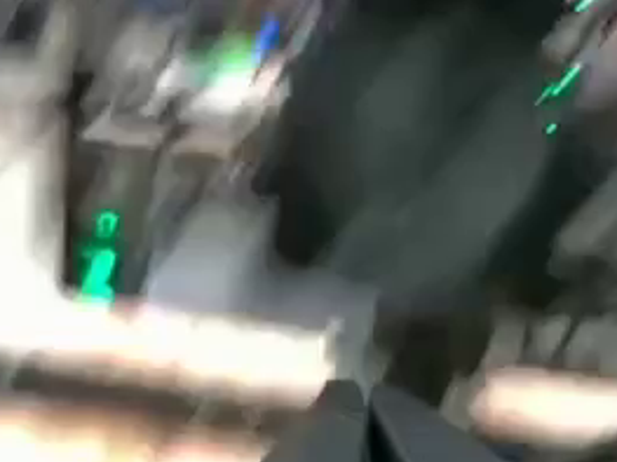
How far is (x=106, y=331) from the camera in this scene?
0.731 metres

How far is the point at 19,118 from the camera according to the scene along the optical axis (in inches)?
162.40

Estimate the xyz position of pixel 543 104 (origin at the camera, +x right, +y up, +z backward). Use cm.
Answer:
(5.6, 3.0, -18.6)

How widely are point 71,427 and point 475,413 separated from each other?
35.0 centimetres

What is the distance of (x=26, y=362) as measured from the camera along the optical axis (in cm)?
65.3

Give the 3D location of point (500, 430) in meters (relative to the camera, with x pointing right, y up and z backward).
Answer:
(0.167, -0.174, -0.651)

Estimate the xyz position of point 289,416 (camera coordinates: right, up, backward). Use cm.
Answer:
(-1.6, -15.9, -64.0)

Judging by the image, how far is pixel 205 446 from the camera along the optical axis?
1.977 feet

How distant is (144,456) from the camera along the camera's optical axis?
578mm

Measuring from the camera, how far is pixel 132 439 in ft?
1.963

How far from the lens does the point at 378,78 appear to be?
17.9 cm

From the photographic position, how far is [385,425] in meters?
0.086

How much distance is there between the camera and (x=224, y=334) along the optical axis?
0.764 meters
